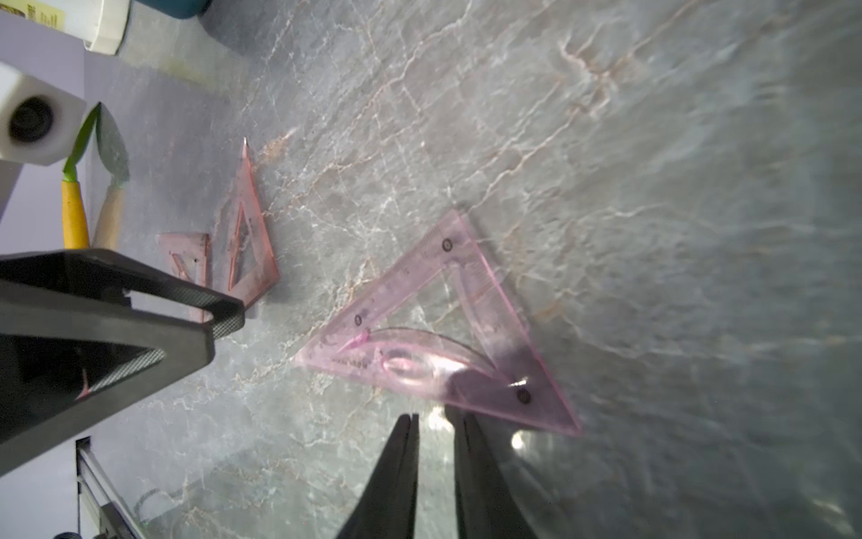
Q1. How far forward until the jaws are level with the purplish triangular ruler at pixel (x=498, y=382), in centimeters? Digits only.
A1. 0.6

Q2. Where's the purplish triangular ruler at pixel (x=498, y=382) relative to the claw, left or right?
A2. right

